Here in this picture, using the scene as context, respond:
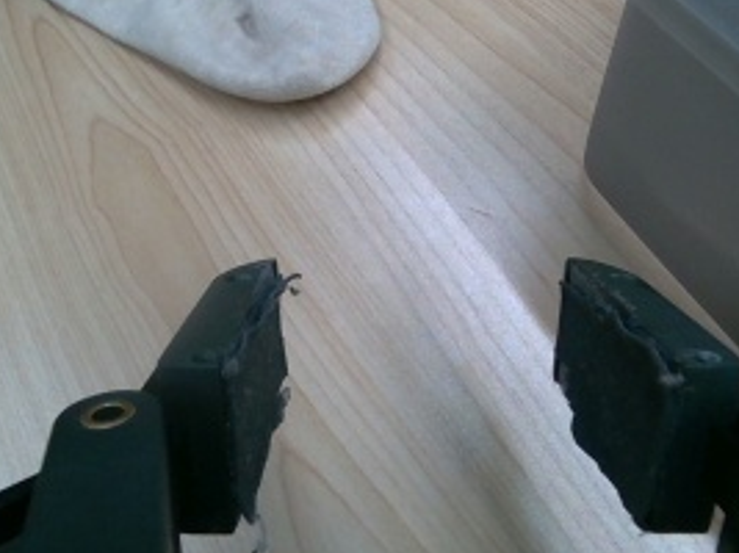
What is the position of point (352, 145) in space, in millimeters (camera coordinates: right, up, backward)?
(-5, 40, -184)

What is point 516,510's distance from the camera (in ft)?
0.45

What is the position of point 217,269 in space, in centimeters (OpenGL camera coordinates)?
(-4.3, 0.2, -17.2)

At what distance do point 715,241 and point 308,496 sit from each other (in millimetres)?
110

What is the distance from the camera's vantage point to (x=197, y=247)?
0.18 metres

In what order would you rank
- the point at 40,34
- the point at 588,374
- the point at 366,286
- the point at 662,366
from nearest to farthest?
the point at 662,366
the point at 588,374
the point at 366,286
the point at 40,34

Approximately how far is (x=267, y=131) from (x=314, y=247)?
45mm

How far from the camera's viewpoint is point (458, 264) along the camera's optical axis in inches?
6.48

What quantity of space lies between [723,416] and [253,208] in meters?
0.14

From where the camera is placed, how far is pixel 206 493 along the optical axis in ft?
0.25

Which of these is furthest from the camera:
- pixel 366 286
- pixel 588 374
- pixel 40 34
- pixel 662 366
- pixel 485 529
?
pixel 40 34

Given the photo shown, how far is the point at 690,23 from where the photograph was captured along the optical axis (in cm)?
9.1

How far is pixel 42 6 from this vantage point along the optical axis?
0.738 ft

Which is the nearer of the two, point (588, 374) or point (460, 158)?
point (588, 374)

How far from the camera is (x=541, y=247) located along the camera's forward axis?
0.16 meters

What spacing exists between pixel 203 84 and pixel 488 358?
0.425ft

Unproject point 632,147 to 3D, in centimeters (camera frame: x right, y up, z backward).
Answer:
(6.3, 3.1, -14.2)

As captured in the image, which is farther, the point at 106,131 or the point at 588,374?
the point at 106,131

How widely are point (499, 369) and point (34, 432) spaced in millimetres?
124

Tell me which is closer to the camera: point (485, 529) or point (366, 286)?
point (485, 529)

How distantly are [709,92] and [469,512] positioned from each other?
0.10 meters

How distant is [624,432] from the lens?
0.265ft

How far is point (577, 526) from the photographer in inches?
5.34
